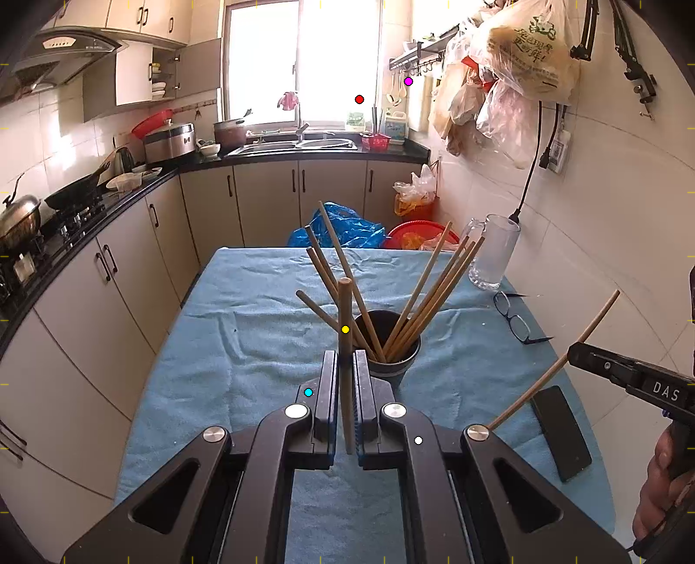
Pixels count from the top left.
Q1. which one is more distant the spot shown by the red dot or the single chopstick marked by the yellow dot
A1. the spot shown by the red dot

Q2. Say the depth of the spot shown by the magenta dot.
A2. 132.8 centimeters

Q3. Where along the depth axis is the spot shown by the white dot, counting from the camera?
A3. 6.4 centimeters

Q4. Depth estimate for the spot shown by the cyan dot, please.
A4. 9.2 centimeters

